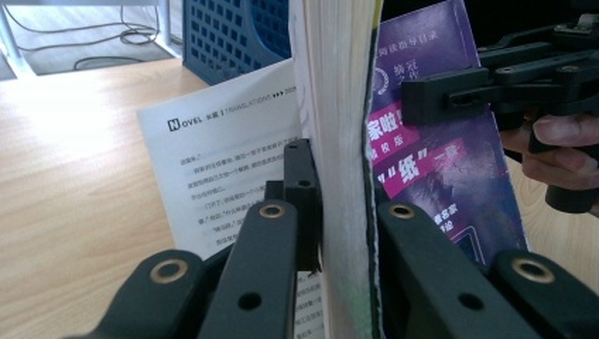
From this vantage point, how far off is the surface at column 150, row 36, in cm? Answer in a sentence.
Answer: The surface at column 150, row 36 sits 195.1 cm from the camera.
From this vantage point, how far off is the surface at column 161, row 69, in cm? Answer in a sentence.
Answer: The surface at column 161, row 69 sits 42.6 cm from the camera.
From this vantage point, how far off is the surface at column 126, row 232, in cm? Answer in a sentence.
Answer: The surface at column 126, row 232 sits 22.7 cm from the camera.
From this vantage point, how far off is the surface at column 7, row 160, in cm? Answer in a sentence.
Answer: The surface at column 7, row 160 sits 25.2 cm from the camera.
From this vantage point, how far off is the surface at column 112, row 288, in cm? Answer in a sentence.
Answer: The surface at column 112, row 288 sits 19.5 cm from the camera.
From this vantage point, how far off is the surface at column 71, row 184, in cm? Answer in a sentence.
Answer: The surface at column 71, row 184 sits 24.8 cm from the camera.
